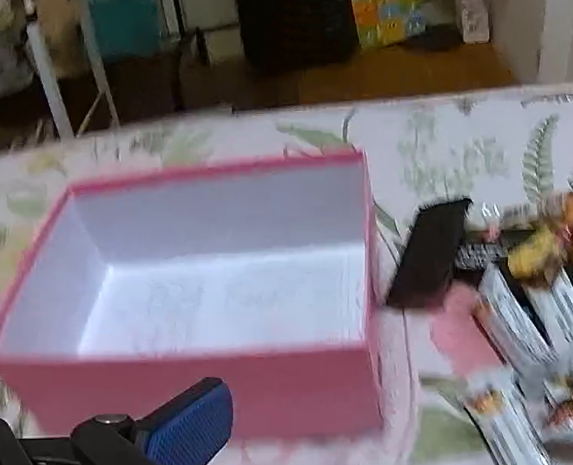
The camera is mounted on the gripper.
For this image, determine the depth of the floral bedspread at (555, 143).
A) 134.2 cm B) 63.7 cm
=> B
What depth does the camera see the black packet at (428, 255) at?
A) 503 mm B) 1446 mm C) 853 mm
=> A
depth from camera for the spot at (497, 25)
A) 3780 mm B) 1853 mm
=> B
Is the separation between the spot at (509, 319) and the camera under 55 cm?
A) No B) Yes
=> B
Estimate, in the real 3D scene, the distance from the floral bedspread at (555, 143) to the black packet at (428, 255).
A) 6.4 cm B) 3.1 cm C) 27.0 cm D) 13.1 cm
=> C
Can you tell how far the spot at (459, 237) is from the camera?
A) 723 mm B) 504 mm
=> B
